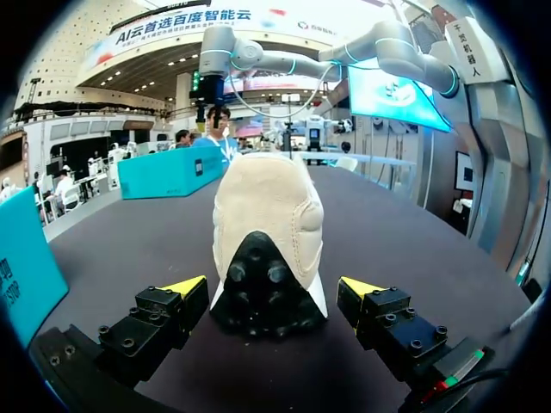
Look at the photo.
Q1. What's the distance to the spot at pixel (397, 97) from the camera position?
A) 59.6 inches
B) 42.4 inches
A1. B

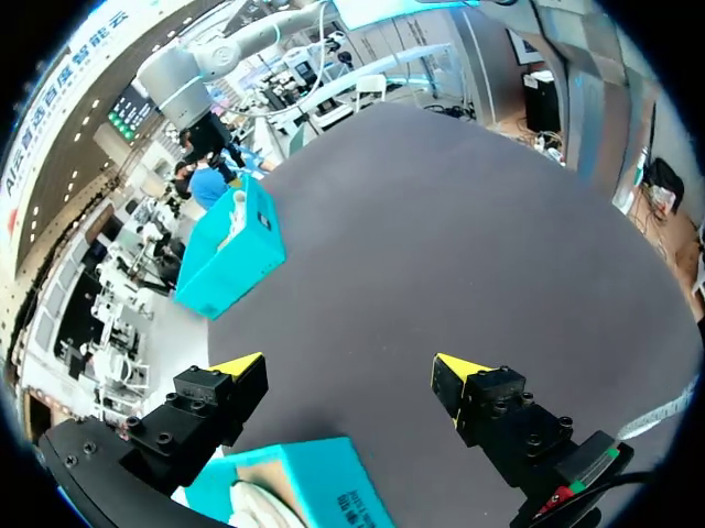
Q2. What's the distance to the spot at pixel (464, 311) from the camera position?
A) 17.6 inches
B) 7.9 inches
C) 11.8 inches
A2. C

